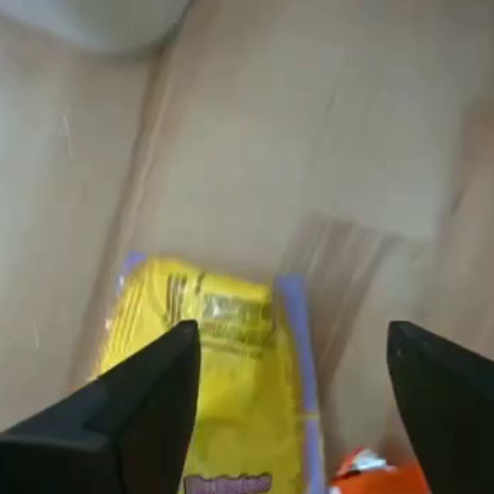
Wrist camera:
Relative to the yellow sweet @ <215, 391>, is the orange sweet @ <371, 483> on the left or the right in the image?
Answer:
right
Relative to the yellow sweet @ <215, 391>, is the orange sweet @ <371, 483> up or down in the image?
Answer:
down
